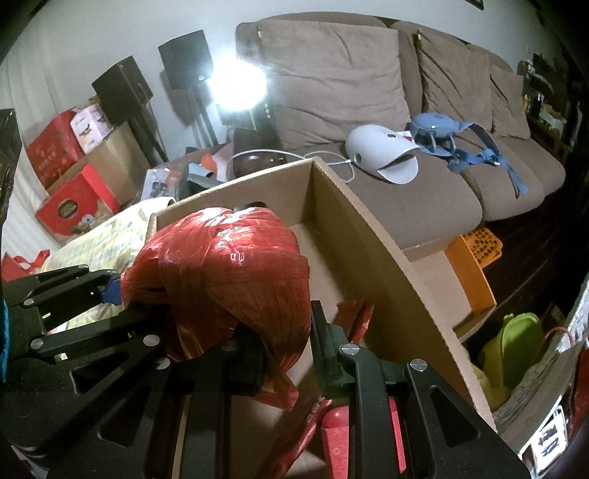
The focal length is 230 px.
What's the camera-distance offset of the spot at pixel x=398, y=208 beyond the spot at pixel x=378, y=362? (Unit: inches) Use a full sentence.
Answer:
The front-to-back separation from the spot at pixel x=378, y=362 back to the spot at pixel x=398, y=208 is 17.1 in.
Please estimate how far the spot at pixel x=398, y=208 lies from the spot at pixel x=193, y=61. (Unit: inches) Use a full sentence.
Answer:
Between the spot at pixel x=398, y=208 and the spot at pixel x=193, y=61, the distance is 34.0 in.
Camera distance of the spot at pixel x=296, y=235? (Unit: inches) Use a full sentence.
Answer:
The spot at pixel x=296, y=235 lies at roughly 13.7 in from the camera.
If I'm looking through this camera, how far away is the spot at pixel x=459, y=374? (Unit: inches) Use a full sentence.
Answer:
The estimated depth of the spot at pixel x=459, y=374 from the camera is 4.1 in.
